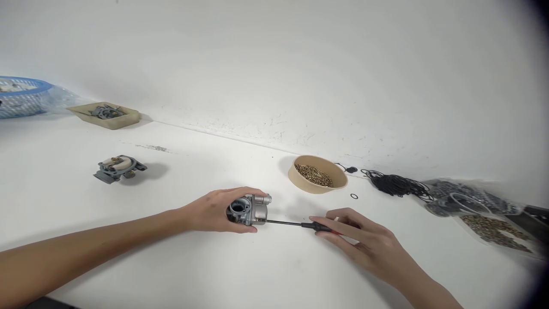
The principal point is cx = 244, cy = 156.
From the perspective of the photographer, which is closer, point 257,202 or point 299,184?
point 257,202

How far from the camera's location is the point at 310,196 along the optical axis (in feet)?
1.152

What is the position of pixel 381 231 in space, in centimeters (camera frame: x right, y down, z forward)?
(19.3, 14.0, 18.8)

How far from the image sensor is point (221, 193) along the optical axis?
233 mm

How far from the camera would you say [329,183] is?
1.240ft

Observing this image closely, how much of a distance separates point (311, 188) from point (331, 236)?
134 millimetres

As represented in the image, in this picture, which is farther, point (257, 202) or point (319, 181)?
point (319, 181)

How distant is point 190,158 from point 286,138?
319 mm

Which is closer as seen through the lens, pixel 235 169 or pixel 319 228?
pixel 319 228

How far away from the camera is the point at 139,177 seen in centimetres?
31.8

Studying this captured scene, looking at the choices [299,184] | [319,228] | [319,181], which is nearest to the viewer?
[319,228]

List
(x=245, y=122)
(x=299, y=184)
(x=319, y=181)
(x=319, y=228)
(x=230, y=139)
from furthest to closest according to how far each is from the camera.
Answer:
1. (x=230, y=139)
2. (x=245, y=122)
3. (x=319, y=181)
4. (x=299, y=184)
5. (x=319, y=228)

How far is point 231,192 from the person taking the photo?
0.762 ft

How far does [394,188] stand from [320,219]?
13.05 inches

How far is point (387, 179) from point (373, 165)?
0.290 ft

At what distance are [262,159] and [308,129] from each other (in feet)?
0.616

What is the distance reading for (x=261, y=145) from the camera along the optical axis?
1.653 ft

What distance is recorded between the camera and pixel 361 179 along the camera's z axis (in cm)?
43.4

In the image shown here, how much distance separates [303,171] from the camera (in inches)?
16.09

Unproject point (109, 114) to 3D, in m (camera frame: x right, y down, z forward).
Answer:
(-0.432, -0.177, 0.427)

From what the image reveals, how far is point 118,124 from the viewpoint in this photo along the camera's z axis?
44.5 cm

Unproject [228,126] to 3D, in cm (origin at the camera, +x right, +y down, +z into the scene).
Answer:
(-5.7, -14.2, 47.4)

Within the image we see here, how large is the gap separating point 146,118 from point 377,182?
0.862 metres
